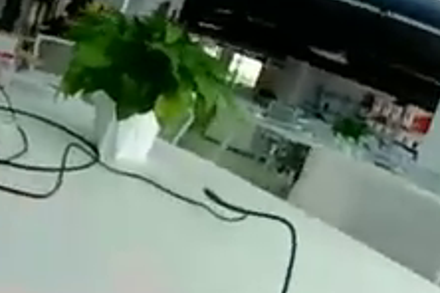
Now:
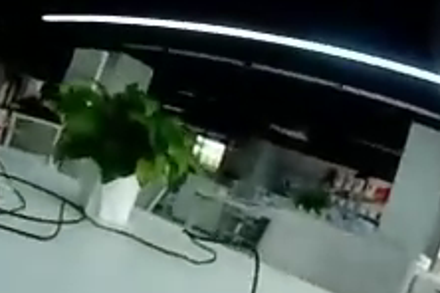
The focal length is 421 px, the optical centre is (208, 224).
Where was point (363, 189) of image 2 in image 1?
[401, 116]
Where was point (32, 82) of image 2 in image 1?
[62, 1]
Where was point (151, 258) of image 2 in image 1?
[171, 211]
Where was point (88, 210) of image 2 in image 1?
[101, 149]
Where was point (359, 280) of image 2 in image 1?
[403, 235]
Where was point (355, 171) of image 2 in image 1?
[394, 97]
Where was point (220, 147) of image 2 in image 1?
[258, 64]
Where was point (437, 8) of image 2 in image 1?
out of view
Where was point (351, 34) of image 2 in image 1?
out of view
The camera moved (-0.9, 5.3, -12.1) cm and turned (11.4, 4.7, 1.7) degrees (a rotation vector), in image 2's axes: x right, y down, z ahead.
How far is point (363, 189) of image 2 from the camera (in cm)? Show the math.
Same point in image 1: (401, 116)
Lens distortion: too large to triangulate
Estimated depth ≈ 487.7 cm
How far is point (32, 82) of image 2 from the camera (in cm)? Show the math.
Same point in image 1: (62, 1)
Lens distortion: too large to triangulate
Estimated depth ≈ 491.2 cm
